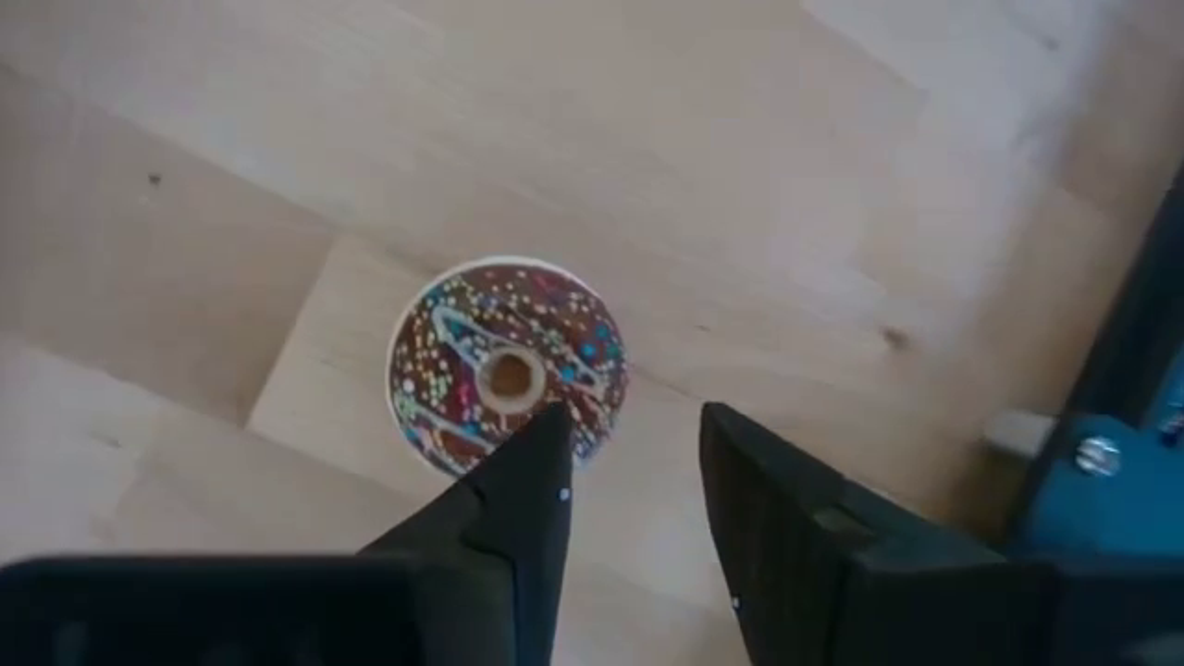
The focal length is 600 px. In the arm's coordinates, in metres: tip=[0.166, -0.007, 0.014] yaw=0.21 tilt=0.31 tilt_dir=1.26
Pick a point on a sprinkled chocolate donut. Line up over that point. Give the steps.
Sprinkled chocolate donut: at (507, 348)
Where the gripper would land: (620, 406)
Gap right in the image ≈ -0.025 m
Gap up in the image ≈ 0.013 m
Image right, in the arm's axes = (cos(yaw), sin(yaw)) = (cos(0.21), sin(0.21)) = (0.978, 0.208)
Image up, in the arm's axes = (-sin(yaw), cos(yaw)) = (-0.208, 0.978)
Move = gap right × image right + gap up × image up = -0.025 × (0.978, 0.208) + 0.013 × (-0.208, 0.978) = (-0.027, 0.008) m
New position = tip + move = (0.166, -0.007) + (-0.027, 0.008) = (0.139, 0.001) m
Length of the move = √((-0.027)² + 0.008²) = 0.028 m
Lined up before the move (within 0.02 m)? 0.028 ≥ 0.02, so no
